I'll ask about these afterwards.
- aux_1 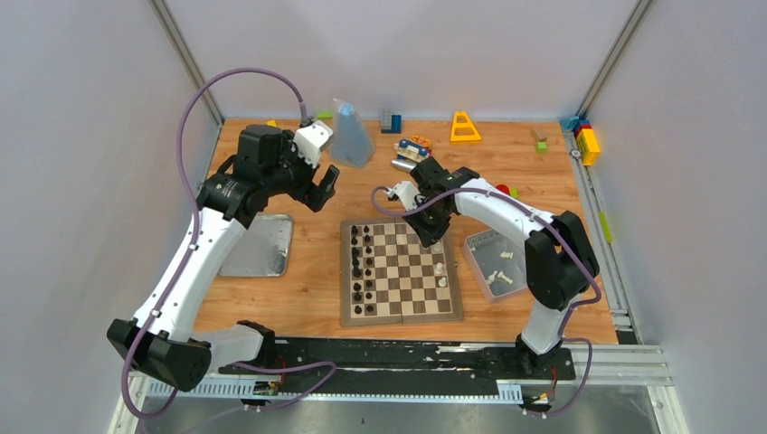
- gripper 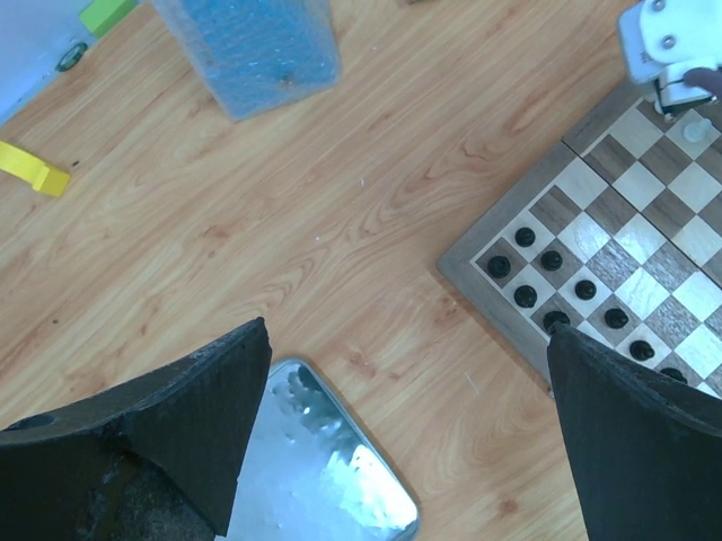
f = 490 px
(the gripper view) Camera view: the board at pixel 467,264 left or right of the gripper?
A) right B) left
A
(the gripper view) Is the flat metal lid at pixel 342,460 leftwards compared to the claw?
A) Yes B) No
A
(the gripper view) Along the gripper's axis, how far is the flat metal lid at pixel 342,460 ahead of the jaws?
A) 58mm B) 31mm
A
